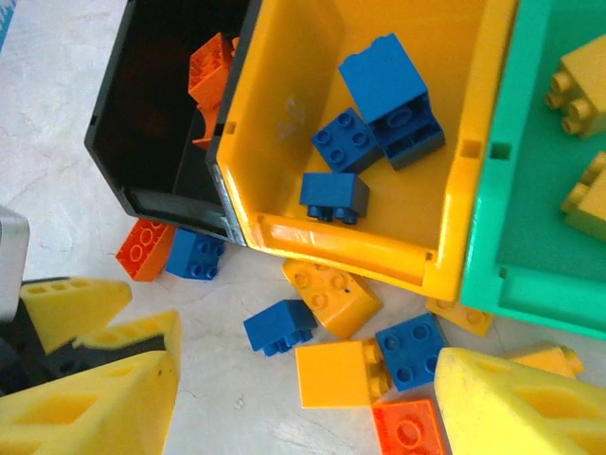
The actual distance between the green bin located at (492, 218) and the black bin located at (142, 114) is close to 24.5cm.
In camera coordinates, the yellow-orange bin located at (284, 57) has a depth of 20.5cm.
The distance between the lens and the black bin located at (142, 114) is 27.3cm.
The distance between the lens and pixel (604, 144) is 18.2cm.
In this photo, of the green bin located at (492, 218) and pixel (132, 178), the more distant one is pixel (132, 178).
Between pixel (119, 103) and pixel (156, 399), the nearer to the camera turns out to be pixel (156, 399).
